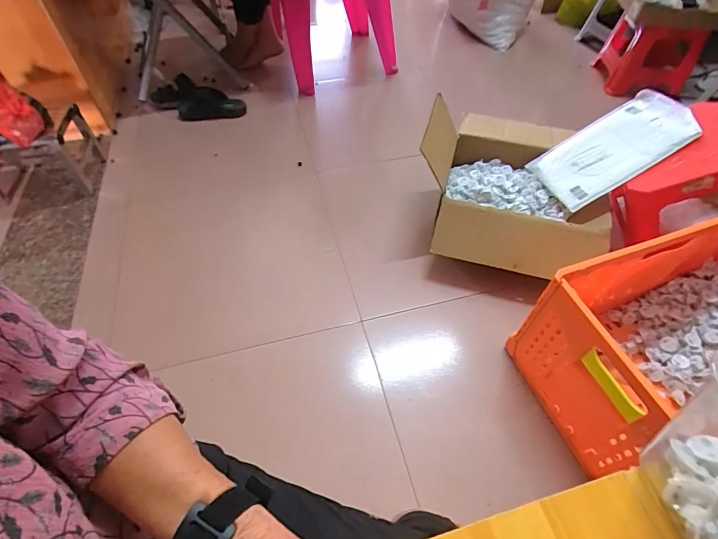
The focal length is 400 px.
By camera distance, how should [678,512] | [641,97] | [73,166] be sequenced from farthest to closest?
[73,166], [641,97], [678,512]

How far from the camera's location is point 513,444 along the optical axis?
81.8cm

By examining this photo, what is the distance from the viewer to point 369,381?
910 mm

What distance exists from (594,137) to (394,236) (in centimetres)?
65.1

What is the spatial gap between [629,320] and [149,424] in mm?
1065

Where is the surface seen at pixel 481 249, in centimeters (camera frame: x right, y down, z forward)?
(31.8, -5.1, 102.4)

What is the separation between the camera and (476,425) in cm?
84.5

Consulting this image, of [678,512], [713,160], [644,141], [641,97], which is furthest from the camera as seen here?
[641,97]

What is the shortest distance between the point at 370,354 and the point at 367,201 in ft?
2.09

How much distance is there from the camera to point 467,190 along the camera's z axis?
42.32 inches

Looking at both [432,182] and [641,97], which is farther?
[432,182]

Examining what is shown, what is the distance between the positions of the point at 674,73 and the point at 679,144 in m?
0.83

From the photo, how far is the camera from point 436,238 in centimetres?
102.6

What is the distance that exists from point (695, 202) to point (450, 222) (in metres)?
0.71

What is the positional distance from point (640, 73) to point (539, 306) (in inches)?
50.39

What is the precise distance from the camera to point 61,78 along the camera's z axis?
1.44 metres

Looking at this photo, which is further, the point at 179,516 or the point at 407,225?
the point at 407,225

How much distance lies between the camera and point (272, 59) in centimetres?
163.7

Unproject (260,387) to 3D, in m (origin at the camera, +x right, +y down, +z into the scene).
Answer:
(-0.228, 0.274, 0.925)

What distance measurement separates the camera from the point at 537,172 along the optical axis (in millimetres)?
1109

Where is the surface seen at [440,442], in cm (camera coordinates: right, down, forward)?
(17.1, 36.4, 83.5)

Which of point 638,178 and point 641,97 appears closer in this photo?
point 638,178

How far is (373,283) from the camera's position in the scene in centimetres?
115.8
